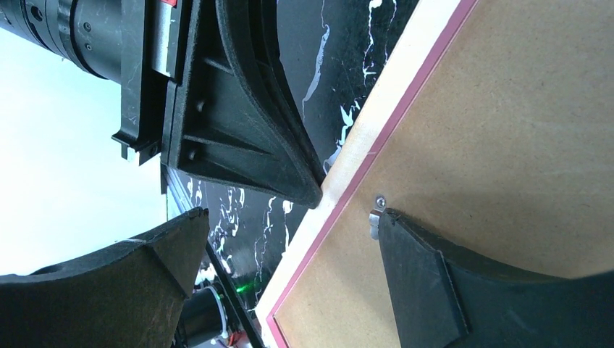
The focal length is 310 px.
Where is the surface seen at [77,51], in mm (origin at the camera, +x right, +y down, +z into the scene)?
(-110, -60, 148)

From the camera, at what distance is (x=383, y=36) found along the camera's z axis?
0.150 m

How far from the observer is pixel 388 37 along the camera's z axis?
0.483ft

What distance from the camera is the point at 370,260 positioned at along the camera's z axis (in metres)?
0.166

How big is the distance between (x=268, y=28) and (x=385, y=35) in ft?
0.187

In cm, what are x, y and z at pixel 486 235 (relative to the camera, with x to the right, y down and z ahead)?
(6.7, 2.2, 11.6)

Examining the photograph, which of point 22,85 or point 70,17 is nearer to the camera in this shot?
point 70,17

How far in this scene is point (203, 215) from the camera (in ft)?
0.470

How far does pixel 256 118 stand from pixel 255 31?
0.040 metres

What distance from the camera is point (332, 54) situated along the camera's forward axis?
0.180 m

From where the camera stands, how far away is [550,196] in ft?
0.320

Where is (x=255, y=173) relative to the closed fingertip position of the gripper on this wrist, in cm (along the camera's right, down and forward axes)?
(-2.0, -2.0, 2.2)

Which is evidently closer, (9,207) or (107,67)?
(107,67)

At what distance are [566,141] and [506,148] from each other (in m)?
0.017

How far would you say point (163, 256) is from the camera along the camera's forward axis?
101mm

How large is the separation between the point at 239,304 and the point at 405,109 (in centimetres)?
34.5

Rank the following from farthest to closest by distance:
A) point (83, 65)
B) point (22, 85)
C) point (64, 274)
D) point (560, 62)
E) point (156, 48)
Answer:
point (22, 85) > point (83, 65) > point (156, 48) > point (560, 62) > point (64, 274)

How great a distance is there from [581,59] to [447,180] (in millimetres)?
55

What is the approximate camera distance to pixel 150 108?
0.472 feet

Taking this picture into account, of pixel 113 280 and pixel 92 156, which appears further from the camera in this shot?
pixel 92 156

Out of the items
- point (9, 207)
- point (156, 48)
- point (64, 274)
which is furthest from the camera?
point (9, 207)

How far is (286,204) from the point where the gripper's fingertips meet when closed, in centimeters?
10.1

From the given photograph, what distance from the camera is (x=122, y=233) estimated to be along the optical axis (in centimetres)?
62.8

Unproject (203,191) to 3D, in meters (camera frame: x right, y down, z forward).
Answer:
(-0.140, 0.020, 0.422)

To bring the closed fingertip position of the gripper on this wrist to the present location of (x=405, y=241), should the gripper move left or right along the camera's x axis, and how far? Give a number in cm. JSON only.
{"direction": "right", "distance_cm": 4.2}

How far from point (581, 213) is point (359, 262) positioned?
0.341 ft

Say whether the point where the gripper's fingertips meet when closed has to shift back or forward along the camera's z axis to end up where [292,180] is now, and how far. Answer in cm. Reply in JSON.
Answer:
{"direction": "forward", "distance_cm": 2.0}
